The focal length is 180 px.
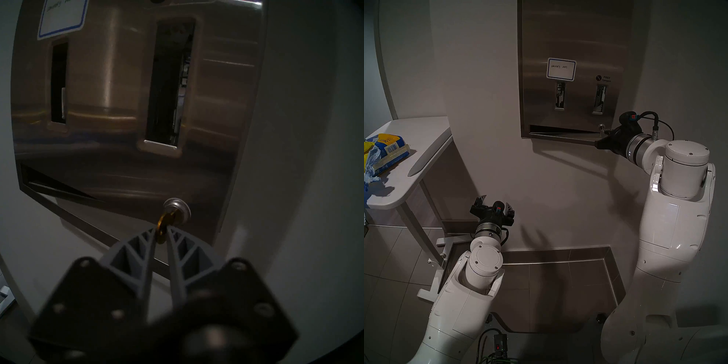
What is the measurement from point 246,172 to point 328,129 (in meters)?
0.121

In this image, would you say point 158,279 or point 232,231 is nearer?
point 232,231

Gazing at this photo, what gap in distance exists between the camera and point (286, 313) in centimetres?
32.0

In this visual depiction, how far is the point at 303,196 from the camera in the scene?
247mm

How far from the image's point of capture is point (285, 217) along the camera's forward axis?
0.259 m

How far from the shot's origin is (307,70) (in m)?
0.195

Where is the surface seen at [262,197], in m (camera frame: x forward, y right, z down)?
(0.254, 0.113, 0.021)

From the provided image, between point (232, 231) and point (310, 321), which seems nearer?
point (232, 231)

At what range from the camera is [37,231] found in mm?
339

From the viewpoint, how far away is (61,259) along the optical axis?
1.170 feet

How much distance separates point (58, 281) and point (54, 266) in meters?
0.060

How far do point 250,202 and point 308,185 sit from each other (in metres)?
0.082

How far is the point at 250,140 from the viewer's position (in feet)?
0.760

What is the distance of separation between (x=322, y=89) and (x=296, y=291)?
331mm

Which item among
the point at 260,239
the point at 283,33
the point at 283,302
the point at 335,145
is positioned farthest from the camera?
the point at 283,302

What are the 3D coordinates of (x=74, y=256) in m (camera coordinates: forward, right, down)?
(0.346, -0.230, 0.163)

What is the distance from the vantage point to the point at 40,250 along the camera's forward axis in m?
0.360

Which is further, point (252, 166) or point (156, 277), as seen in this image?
point (156, 277)

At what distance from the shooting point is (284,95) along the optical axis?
209 millimetres

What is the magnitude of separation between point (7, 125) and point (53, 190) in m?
0.190

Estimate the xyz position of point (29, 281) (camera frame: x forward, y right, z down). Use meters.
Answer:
(0.422, -0.452, 0.302)

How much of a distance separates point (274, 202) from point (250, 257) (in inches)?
4.02

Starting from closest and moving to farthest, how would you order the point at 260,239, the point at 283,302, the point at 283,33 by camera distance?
1. the point at 283,33
2. the point at 260,239
3. the point at 283,302
